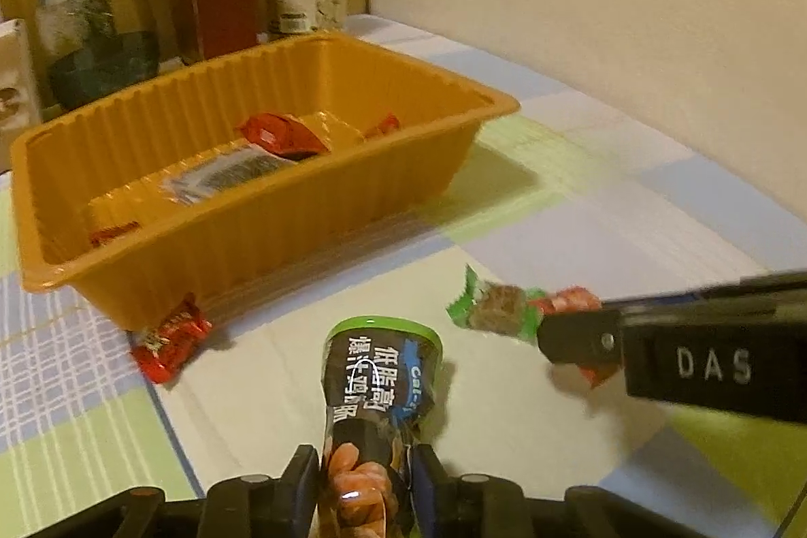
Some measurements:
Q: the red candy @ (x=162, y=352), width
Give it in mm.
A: 20 mm
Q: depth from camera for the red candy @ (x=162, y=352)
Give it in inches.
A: 8.3 in
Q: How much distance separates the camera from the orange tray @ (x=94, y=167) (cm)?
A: 31.5 cm
